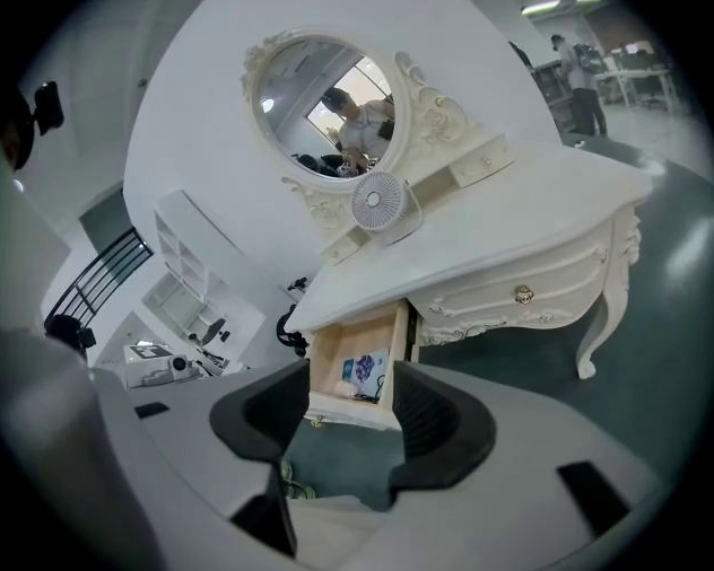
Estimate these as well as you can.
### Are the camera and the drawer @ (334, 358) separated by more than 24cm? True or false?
true

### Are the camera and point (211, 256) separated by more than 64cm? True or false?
true

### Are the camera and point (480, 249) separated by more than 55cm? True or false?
false

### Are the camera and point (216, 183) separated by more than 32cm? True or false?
true

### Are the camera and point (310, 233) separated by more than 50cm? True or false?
true

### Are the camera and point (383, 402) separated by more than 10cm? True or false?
true

